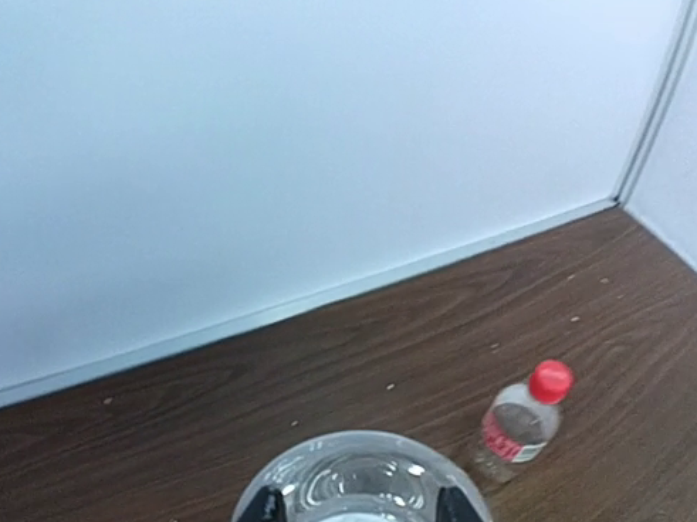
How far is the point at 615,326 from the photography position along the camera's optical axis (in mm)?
583

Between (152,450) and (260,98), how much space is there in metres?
0.35

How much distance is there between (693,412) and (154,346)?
2.208 ft

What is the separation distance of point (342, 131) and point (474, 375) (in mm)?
304

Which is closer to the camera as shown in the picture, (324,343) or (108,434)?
(108,434)

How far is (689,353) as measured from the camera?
551 mm

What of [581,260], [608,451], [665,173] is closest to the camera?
[608,451]

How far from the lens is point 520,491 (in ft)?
1.36

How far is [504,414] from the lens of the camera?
1.189 feet

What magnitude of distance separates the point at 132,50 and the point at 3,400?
409 mm

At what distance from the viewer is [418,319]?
22.63 inches

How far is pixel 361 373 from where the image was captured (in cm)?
51.3

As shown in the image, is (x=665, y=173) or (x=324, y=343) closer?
(x=324, y=343)

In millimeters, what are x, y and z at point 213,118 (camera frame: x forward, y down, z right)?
(397, -125, -119)

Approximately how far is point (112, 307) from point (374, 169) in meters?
0.32

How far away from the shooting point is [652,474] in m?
0.42

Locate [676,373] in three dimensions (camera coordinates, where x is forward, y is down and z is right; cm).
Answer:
(52.5, 15.1, 43.9)

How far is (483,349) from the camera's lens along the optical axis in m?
0.55

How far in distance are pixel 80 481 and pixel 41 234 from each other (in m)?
0.24

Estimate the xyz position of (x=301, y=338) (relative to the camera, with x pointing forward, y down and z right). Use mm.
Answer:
(543, 89, -54)

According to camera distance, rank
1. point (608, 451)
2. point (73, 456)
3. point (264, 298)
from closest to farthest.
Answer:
point (73, 456), point (608, 451), point (264, 298)

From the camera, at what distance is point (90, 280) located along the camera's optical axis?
43.0 centimetres

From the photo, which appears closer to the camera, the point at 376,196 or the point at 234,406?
the point at 234,406
